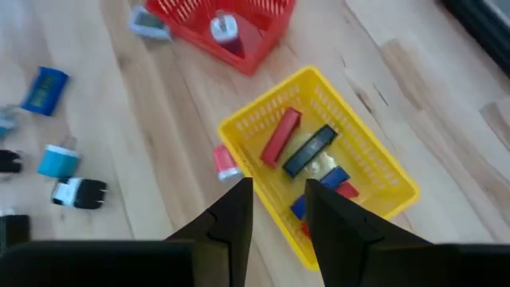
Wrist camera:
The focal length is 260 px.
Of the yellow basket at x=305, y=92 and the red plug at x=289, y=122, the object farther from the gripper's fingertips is the yellow basket.
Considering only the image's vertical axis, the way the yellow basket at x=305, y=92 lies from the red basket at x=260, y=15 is down.
